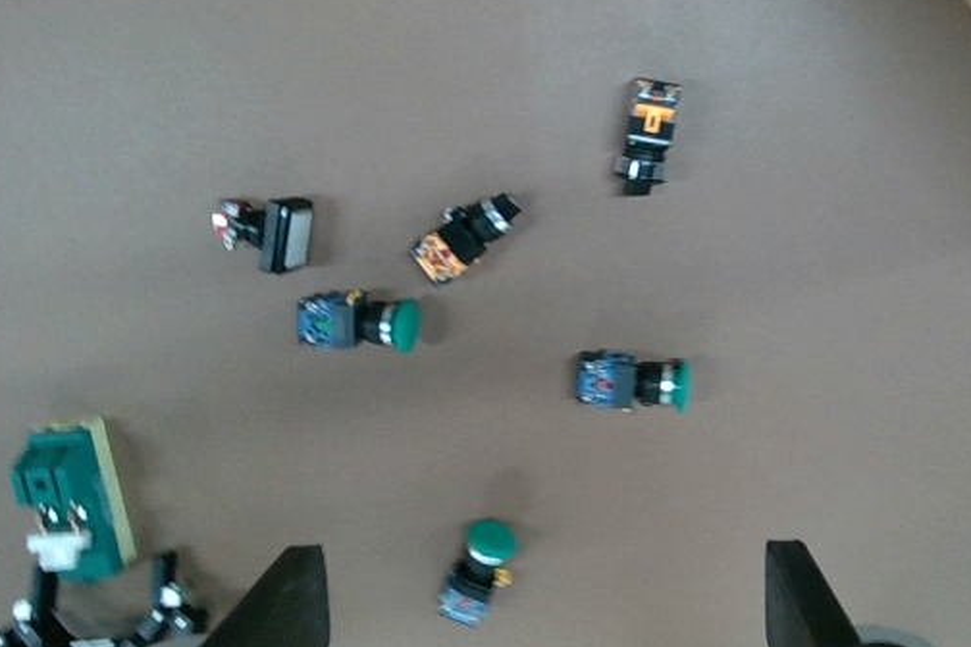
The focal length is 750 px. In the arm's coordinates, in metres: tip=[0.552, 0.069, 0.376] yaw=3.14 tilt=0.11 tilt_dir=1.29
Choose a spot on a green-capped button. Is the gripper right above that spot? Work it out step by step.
Green-capped button: pixel (484, 565)
Where the gripper would land: (590, 252)
Gap right in the picture ~ -0.083 m
Gap up in the picture ~ -0.231 m
Picture right, in the arm's axes = (cos(yaw), sin(yaw)) = (cos(3.14), sin(3.14)) = (-1.000, 0.002)
Picture up, in the arm's axes = (-sin(yaw), cos(yaw)) = (-0.002, -1.000)
Move = gap right * picture right + gap up * picture up = -0.083 * (-1.000, 0.002) + (-0.231) * (-0.002, -1.000) = (0.083, 0.231) m
New position = tip + move = (0.552, 0.069) + (0.083, 0.231) = (0.635, 0.300) m
Distance to move = sqrt(0.083**2 + 0.231**2) = 0.245 m
Lined up (within 0.02 m)? 0.245 >= 0.02, so no
